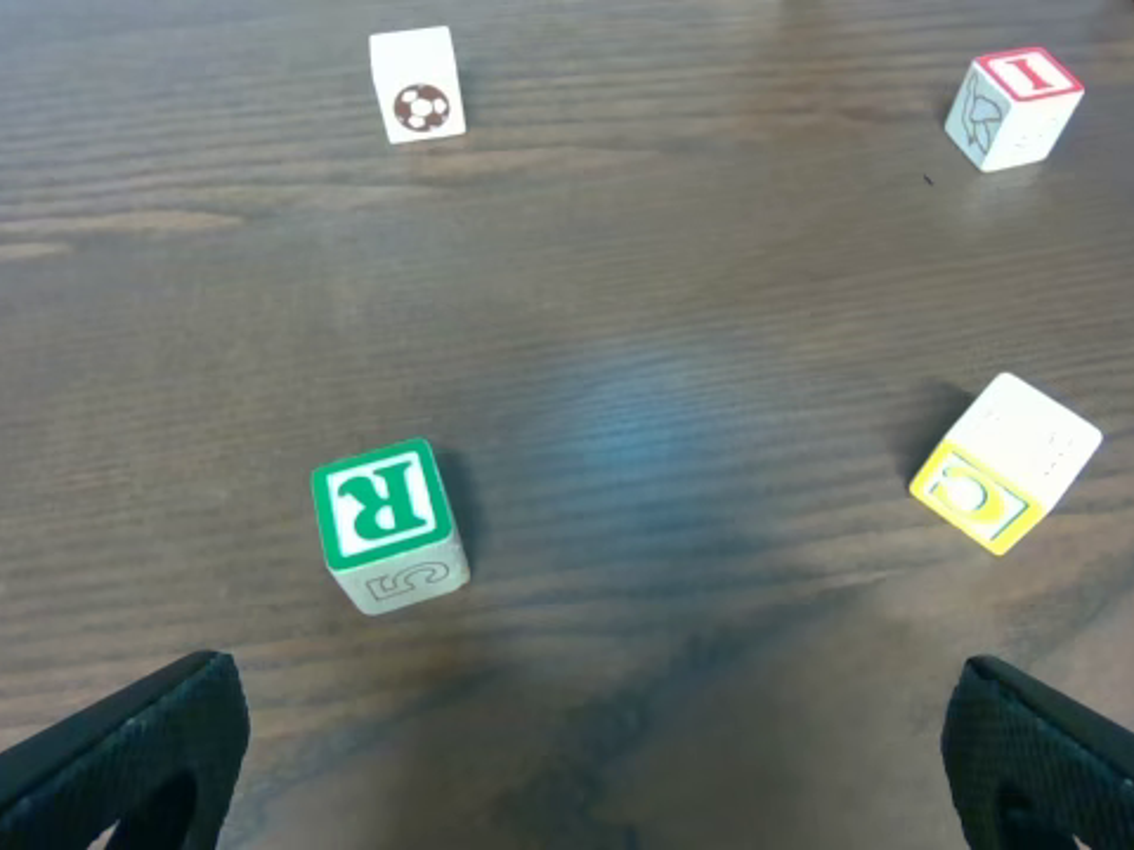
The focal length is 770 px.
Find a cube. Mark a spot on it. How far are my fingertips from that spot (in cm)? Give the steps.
Where the fingertips would meet: pixel (581, 697), depth: about 9.5 cm
Cube: pixel (1021, 90), depth: about 27.0 cm
Ahead = object depth - fingertip depth = 27.0 - 9.5 = 17.5 cm
Right of the fingertips: about 15.5 cm
Down from the fingertips: about -15.3 cm
Total distance = sqrt(ahead^2 + right^2 + down^2) = sqrt(17.5^2 + 15.5^2 + (-15.3)^2) = 27.9 cm
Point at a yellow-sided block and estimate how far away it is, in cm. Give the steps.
Position in the image: (969, 494)
Edge pixels: (926, 462), (1023, 532)
Size in pixels = sqrt((1023 - 926)^2 + (532 - 462)^2) = 120 px
True size: about 2.9 cm
Depth = focal length * true size / size in pixels = 770 * 2.9 / 120 = 18.6 cm
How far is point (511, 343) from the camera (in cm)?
24.9
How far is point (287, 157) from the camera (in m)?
0.301
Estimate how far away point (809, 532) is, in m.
0.212
